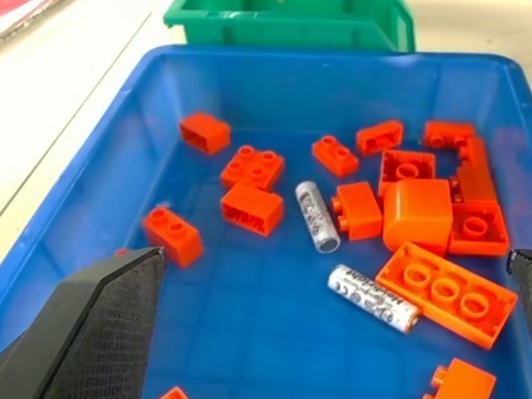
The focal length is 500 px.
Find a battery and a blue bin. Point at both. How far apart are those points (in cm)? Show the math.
Battery: pixel (347, 281), depth ≈ 23.4 cm
Blue bin: pixel (310, 389), depth ≈ 20.9 cm
Difference across the image ≈ 4.6 cm
Depth difference = 23.4 - 20.9 = 2.5 cm
Distance = √(difference across the image² + depth difference²) = √(4.6² + 2.5²) = 5.2 cm
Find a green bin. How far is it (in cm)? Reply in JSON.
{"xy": [344, 5], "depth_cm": 40.3}
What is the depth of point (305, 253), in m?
0.26
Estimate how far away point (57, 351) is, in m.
0.06
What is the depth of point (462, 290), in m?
0.23
